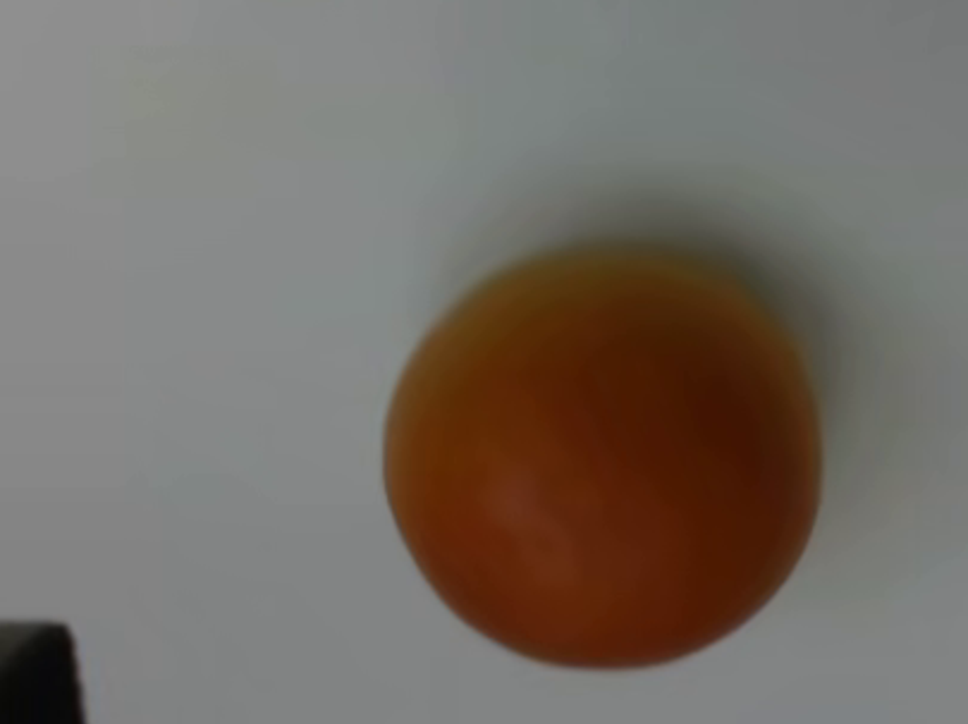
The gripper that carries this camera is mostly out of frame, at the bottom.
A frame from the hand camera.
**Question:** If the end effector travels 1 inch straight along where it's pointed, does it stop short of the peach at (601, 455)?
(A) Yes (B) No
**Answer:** A

